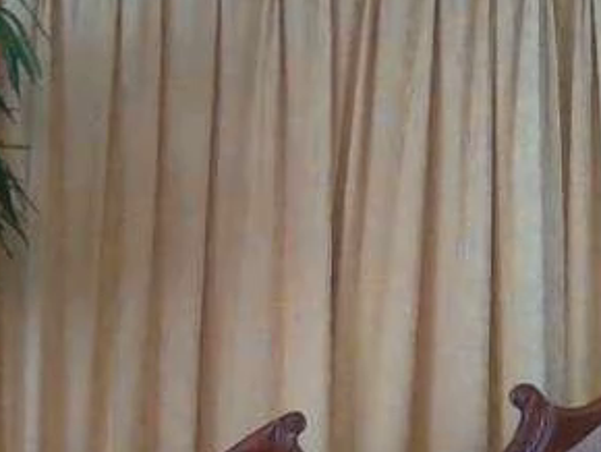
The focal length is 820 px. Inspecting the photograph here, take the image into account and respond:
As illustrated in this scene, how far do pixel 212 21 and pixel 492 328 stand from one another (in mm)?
1299

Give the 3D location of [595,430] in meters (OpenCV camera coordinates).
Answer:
(0.700, 0.484, 1.905)

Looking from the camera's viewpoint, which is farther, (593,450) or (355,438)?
(355,438)

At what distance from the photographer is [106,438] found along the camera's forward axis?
246.5cm

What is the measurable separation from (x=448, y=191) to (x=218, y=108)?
0.76m

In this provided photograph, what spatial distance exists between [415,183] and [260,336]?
670 millimetres

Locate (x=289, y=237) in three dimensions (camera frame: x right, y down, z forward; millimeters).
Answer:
(-36, 40, 2550)

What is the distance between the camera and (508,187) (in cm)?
253.8

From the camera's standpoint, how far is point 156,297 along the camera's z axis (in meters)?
2.53

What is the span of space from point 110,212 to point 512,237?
1242mm

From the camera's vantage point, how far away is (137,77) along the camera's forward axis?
8.703 feet

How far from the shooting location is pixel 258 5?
2688 mm

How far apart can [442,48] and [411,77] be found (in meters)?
0.13

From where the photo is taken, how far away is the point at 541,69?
2.59 meters

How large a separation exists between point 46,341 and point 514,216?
4.901 ft

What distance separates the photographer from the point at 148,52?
8.746ft

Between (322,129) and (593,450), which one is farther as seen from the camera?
(322,129)

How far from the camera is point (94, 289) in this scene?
253.9 cm

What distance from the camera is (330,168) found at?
2.58 meters

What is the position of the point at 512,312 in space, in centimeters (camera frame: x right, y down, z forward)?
(63.7, 26.2, 245.9)
